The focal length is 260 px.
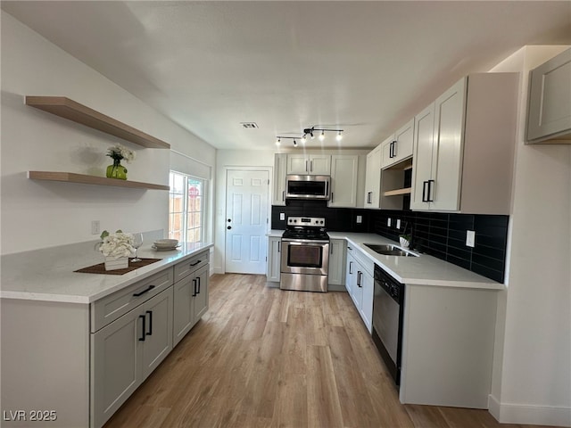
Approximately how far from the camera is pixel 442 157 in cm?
185

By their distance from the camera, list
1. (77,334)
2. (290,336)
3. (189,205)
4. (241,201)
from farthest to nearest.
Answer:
(241,201), (189,205), (290,336), (77,334)

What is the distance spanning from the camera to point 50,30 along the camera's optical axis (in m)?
1.58

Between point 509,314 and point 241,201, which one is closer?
point 509,314

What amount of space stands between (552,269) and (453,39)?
153 cm

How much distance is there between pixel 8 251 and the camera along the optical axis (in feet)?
4.94

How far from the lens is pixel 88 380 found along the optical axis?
1.35m

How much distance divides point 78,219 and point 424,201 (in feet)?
8.87

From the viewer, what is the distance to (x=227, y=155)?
15.8 feet

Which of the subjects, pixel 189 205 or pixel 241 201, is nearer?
pixel 189 205

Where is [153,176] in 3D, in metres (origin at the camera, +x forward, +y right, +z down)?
(2.93, -1.51, -0.43)

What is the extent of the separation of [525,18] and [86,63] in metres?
2.83

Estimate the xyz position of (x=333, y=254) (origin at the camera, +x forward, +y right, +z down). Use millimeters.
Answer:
(4004, 745, 633)

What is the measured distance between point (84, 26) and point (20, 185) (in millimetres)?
1030

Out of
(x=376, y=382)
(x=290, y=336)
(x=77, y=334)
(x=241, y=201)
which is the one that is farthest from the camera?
(x=241, y=201)

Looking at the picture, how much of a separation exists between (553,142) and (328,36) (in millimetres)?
1473

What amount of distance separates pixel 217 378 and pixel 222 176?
3.53 metres

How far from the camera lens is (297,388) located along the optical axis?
6.28 ft

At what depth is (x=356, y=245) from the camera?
328cm

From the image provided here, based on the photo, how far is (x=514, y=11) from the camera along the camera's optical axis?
4.22 ft

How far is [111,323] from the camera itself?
1.46 m

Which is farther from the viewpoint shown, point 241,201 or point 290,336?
point 241,201

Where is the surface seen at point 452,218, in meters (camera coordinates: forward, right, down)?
(2.33, 1.52, 0.04)
